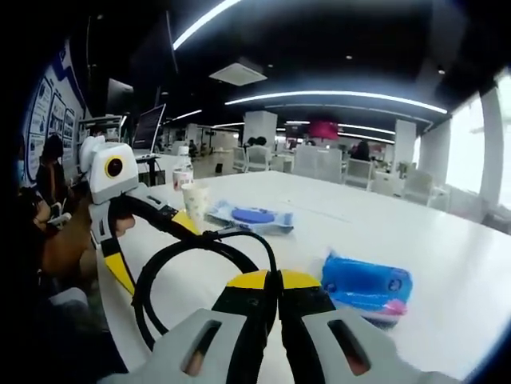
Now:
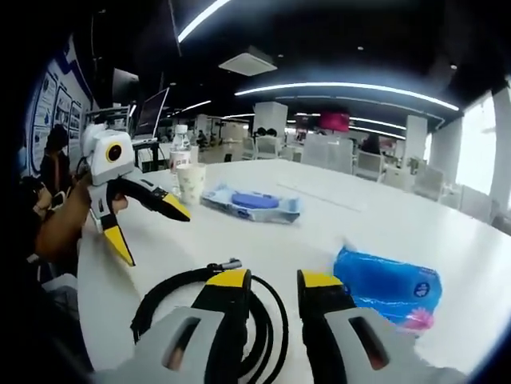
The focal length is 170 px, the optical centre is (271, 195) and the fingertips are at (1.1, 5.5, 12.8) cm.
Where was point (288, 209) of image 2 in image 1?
[283, 223]
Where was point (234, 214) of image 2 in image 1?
[236, 228]
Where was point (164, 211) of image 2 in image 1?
[173, 232]
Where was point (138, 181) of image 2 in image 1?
[144, 198]
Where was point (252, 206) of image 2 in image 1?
[251, 221]
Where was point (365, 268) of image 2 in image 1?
[346, 270]
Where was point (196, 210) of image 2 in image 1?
[200, 226]
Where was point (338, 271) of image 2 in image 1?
[327, 273]
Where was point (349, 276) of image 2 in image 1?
[335, 276]
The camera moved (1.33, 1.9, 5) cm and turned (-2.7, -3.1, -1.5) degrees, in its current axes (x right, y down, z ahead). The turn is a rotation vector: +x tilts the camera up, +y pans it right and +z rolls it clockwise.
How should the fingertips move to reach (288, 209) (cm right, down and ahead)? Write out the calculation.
In image 1: (283, 223)
Lens distortion: small
With the camera's turn undone = (283, 223) rotated by (2.7, 3.1, 1.5) degrees = (292, 215)
Parallax in y = 215 - 209 = 6 px, too small to triangulate
Depth ≈ 34.3 cm
Right of the camera ≈ 3.3 cm
Down from the camera ≈ 3.0 cm
From the fingertips = (right, down, depth) - fingertips = (3.3, 3.0, 34.3) - (1.1, 5.5, 12.8) = (2.2, -2.5, 21.5) cm
Between the fingers? no
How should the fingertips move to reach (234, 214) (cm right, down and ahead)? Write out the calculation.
In image 1: (236, 228)
Lens distortion: small
With the camera's turn undone = (236, 228) rotated by (2.7, 3.1, 1.5) degrees = (245, 219)
Parallax in x = 245 - 234 = 11 px
Pixels from centre = 245 - 271 = -26 px
Depth = (focal length · move right - pixels from centre · move ahead) / parallax = (170 · 1.33 - (-26) · 5) / 11 = (226.1 - (-130)) / 11 = 356.1 / 11 = 32.4 cm
Right of the camera ≈ -7.3 cm
Down from the camera ≈ 3.6 cm
From the fingertips = (right, down, depth) - fingertips = (-7.3, 3.6, 32.4) - (1.1, 5.5, 12.8) = (-8.4, -1.9, 19.6) cm
Between the fingers? no
